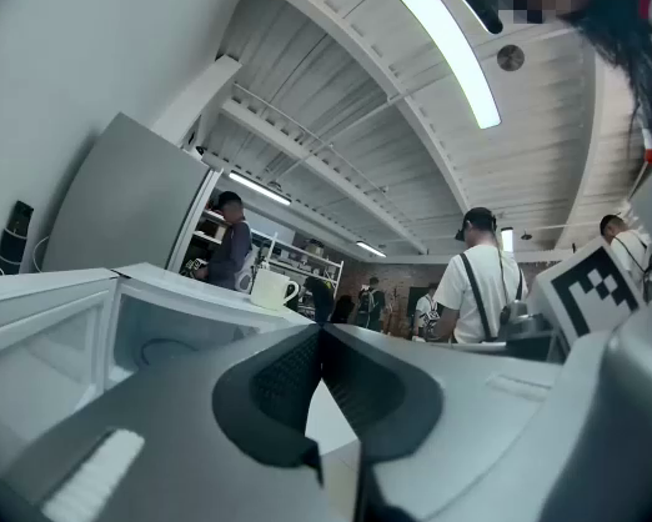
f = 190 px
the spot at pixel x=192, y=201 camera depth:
0.675 m
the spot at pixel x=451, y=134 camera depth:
1.495 m
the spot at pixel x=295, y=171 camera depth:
2.883 m
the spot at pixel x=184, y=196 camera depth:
0.646 m
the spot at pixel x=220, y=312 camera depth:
0.327 m
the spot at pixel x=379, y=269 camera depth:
4.447 m
